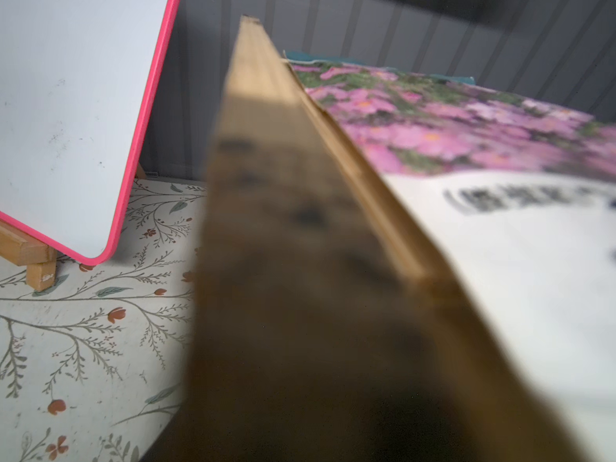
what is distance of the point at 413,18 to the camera About 37.3 cm from the camera.
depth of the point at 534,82 45.5 cm, roughly.
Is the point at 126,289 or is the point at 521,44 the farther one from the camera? The point at 521,44 is further.
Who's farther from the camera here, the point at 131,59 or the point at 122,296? It would be the point at 122,296.
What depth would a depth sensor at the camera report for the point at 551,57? The camera is 43.6 cm from the point at 551,57.
